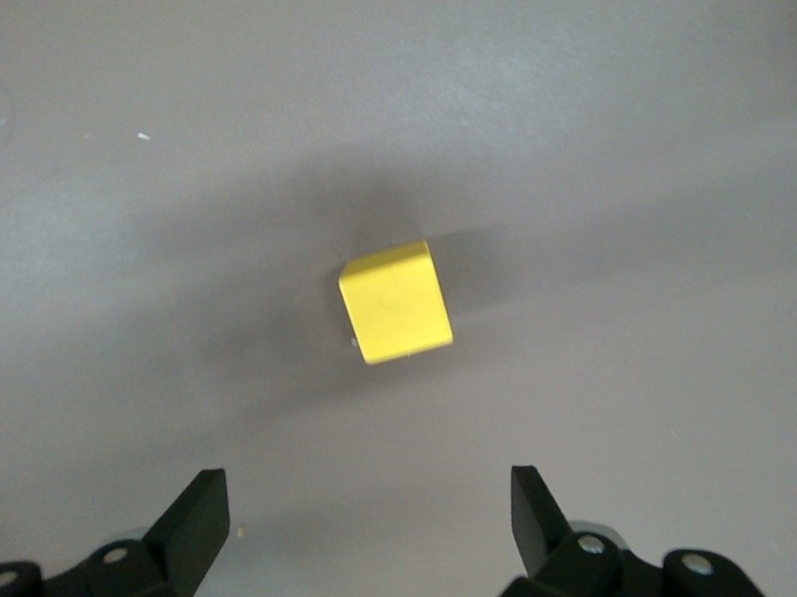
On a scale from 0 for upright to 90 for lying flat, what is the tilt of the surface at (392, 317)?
89°
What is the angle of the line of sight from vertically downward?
16°
